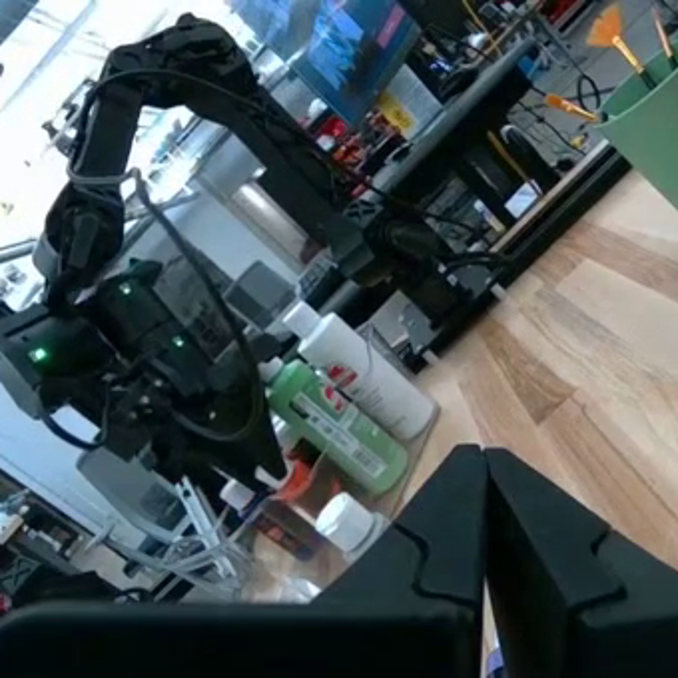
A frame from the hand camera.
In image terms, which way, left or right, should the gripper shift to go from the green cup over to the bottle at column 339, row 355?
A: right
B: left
B: left
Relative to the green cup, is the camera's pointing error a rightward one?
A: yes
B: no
B: no
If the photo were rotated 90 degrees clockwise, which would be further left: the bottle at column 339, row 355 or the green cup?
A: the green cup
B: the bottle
B: the bottle
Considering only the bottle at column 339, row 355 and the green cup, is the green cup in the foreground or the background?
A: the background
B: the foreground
B: the foreground
